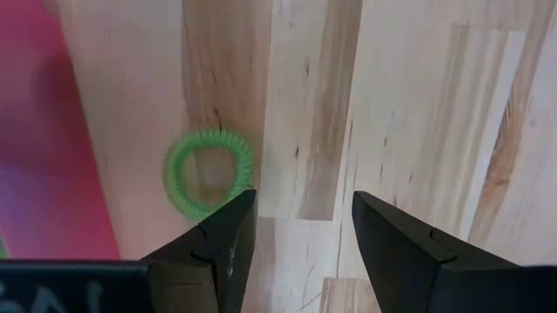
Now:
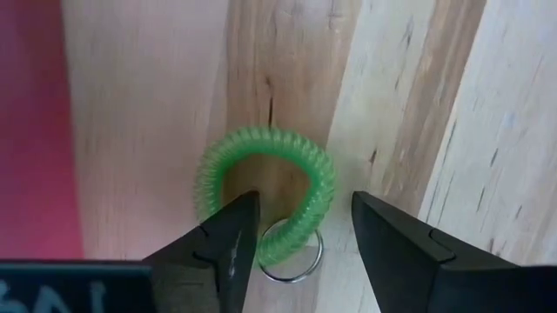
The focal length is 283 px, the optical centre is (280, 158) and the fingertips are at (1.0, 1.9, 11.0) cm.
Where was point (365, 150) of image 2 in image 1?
[290, 149]
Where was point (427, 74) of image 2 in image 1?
[325, 92]
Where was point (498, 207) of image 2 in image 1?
[395, 177]
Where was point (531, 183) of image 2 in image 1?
[415, 157]
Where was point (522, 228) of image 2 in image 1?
[416, 188]
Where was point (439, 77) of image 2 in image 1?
[333, 93]
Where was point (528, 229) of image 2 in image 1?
[421, 188]
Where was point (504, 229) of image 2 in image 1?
[402, 190]
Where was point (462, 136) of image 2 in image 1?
[359, 130]
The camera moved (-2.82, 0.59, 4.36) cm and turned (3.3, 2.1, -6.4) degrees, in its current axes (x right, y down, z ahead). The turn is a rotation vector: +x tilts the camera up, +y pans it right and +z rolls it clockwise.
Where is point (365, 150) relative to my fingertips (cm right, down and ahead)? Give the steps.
Match in image 1: (290, 149)
Lens distortion: small
With the camera's turn undone = (290, 149) rotated by (-3.3, -2.1, 6.4) degrees = (280, 166)
Parallax in x = 280 - 365 = -85 px
Pixels from centre = 280 - 280 = 0 px
Depth = (focal length * move right - pixels from centre * move ahead) / parallax = (283 * (-2.82) - 0 * 4.36) / (-85) = (-798.06 - 0) / (-85) = -798.06 / (-85) = 9.4 cm
Right of the camera = (x - centre x) * depth / focal length = (365 - 280) * 9.4 / 283 = 2.8 cm
Down from the camera = (y - centre y) * depth / focal length = (150 - 158) * 9.4 / 283 = -0.3 cm
Offset = (right, down, depth) - fingertips = (2.8, -0.3, 9.4) - (1.0, 1.9, 11.0) = (1.8, -2.2, -1.6) cm
Between the fingers? no
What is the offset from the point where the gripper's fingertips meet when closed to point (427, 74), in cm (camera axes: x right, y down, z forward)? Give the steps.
Match in image 1: (325, 92)
Lens distortion: small
With the camera's turn undone = (325, 92) rotated by (-3.3, -2.1, 6.4) degrees = (320, 114)
Parallax in x = 320 - 427 = -107 px
Pixels from centre = 320 - 280 = 40 px
Depth = (focal length * move right - pixels from centre * move ahead) / parallax = (283 * (-2.82) - 40 * 4.36) / (-107) = (-798.06 - 174.4) / (-107) = -972.46 / (-107) = 9.1 cm
Right of the camera = (x - centre x) * depth / focal length = (427 - 280) * 9.1 / 283 = 4.7 cm
Down from the camera = (y - centre y) * depth / focal length = (74 - 158) * 9.1 / 283 = -2.7 cm
Offset = (right, down, depth) - fingertips = (4.7, -2.7, 9.1) - (1.0, 1.9, 11.0) = (3.7, -4.6, -1.9) cm
Between the fingers? no
